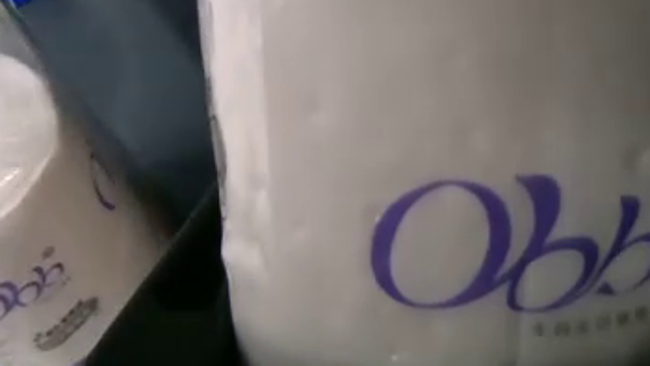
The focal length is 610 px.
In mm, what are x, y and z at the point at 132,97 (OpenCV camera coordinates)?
(-126, -57, 426)

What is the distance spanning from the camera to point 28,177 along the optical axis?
182 millimetres

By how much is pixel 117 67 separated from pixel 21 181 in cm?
28.6

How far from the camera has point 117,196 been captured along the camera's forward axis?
0.223 metres

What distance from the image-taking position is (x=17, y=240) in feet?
0.603

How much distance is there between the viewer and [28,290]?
19.7cm

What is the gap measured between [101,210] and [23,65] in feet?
0.166

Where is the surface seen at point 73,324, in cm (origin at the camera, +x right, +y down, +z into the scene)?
(-8.2, 4.7, 21.8)

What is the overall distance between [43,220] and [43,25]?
1.201 feet

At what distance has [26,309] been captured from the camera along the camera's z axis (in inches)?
7.95

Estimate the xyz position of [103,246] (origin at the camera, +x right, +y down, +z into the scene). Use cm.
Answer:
(-7.2, 2.1, 21.3)

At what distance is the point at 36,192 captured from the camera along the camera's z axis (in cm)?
18.3

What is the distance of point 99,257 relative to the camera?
213mm

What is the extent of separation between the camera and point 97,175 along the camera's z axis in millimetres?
212

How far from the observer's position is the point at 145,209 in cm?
25.2
